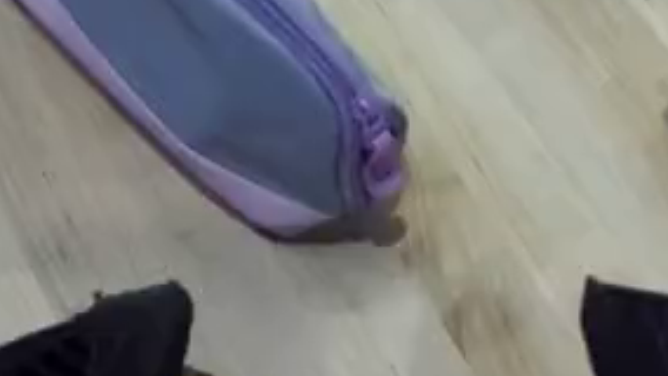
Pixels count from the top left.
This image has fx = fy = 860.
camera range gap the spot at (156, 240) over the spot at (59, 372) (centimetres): 22
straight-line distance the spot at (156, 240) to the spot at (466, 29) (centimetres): 18
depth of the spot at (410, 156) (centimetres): 40
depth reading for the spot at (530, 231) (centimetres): 38
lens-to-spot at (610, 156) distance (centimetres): 40
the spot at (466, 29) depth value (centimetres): 43
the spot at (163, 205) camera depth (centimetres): 38
